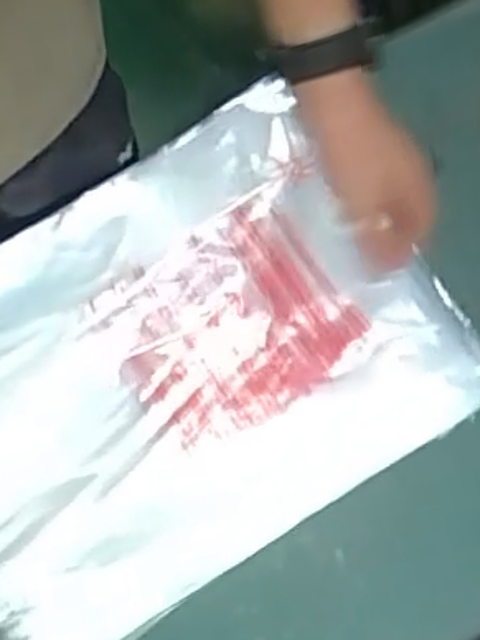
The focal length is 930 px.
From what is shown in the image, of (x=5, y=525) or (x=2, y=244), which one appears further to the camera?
(x=2, y=244)

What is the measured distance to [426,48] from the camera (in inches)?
33.18

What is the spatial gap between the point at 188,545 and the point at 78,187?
0.292m

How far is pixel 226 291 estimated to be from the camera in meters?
0.729

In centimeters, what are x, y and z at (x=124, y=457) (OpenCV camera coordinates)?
(-8.6, 10.3, 68.4)

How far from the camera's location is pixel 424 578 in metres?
0.677

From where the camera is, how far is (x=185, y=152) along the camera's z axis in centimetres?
76.1

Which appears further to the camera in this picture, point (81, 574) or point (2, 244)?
point (2, 244)

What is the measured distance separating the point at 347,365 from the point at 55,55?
312 mm

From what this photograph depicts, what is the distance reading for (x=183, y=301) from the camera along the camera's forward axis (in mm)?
725

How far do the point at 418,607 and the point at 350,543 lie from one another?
66 millimetres

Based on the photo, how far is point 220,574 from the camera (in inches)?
26.37

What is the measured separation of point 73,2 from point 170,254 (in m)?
0.217

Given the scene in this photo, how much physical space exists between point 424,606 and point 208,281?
0.292 meters

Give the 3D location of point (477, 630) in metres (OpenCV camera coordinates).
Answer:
(0.173, 0.226, 0.674)

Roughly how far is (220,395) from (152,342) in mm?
66

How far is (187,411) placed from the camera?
699 mm

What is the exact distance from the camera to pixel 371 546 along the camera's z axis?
2.235 feet

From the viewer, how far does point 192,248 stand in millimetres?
737

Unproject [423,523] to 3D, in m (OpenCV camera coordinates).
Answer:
(0.136, 0.152, 0.694)
